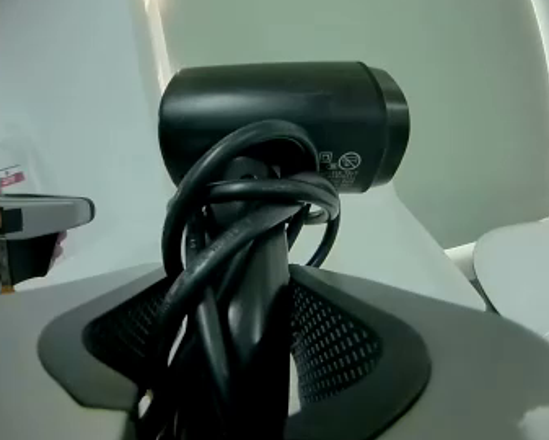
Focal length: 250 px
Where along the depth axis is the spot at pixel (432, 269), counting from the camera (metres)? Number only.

0.443

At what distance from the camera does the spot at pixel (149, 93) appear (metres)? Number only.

0.740

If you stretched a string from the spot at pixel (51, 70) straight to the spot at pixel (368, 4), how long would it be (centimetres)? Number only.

146.0

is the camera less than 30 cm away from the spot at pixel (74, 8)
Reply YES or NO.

NO.

